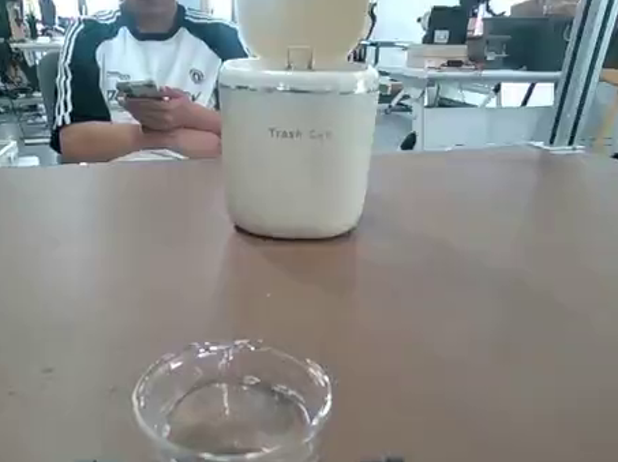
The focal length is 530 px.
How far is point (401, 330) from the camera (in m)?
0.329
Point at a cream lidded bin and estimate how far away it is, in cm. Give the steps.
Pixel: (298, 145)
Edge pixels: (220, 104), (377, 104)
Size in the image = 377 - 220 = 157 px
Real size ≈ 12.4 cm
Distance from the camera = focal length * real size / size in the image = 530 * 12.4 / 157 = 41.9 cm
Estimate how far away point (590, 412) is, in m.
0.262
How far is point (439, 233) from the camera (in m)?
0.483
